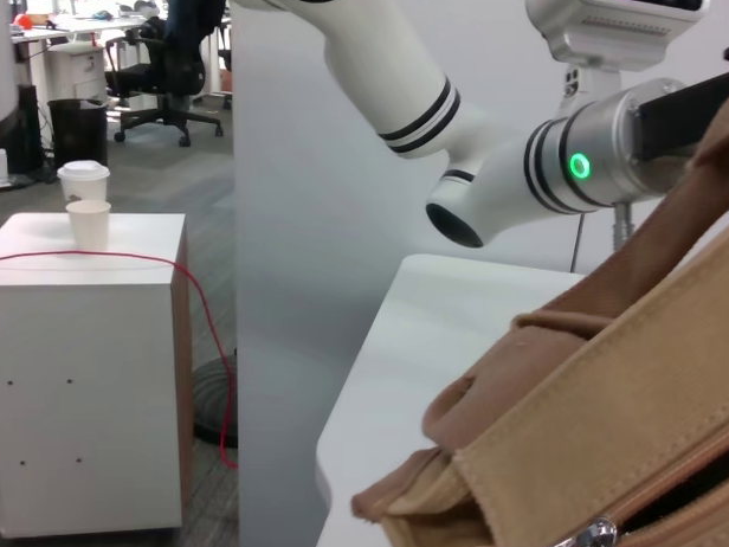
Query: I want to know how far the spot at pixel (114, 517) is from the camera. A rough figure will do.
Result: It's roughly 1.5 m from the lens.
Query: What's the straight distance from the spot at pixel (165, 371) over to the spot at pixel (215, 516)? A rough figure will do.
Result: About 0.4 m.
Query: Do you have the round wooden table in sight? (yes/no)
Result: No
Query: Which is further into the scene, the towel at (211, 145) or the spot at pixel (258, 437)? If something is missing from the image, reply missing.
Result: missing
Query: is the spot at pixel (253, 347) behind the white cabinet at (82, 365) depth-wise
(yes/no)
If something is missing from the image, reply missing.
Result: No
